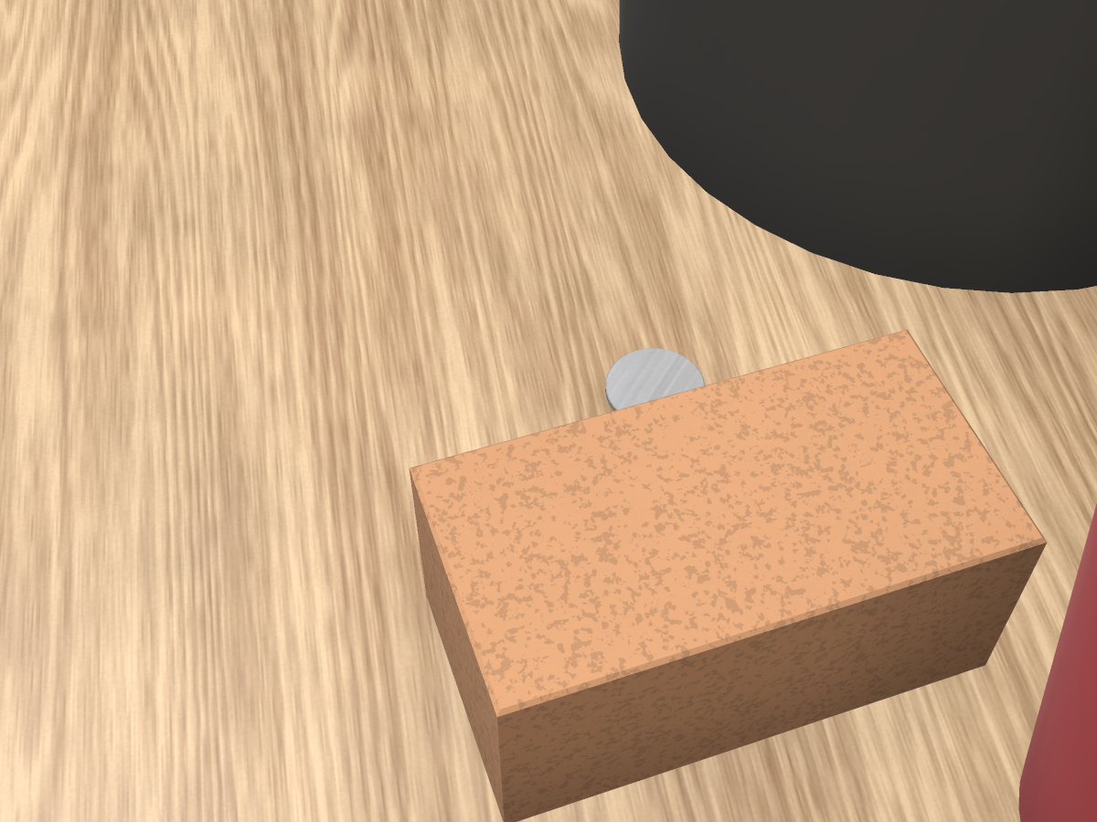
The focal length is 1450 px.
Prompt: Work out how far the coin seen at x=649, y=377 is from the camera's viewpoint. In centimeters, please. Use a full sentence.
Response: From the viewpoint of this photo, the coin seen at x=649, y=377 is 34.3 cm away.

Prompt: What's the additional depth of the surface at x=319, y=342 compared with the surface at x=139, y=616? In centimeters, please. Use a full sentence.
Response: Taking the surface at x=139, y=616 as the reference, the surface at x=319, y=342 is farther away by 4.6 cm.

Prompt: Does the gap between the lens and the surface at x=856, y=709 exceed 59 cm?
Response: no

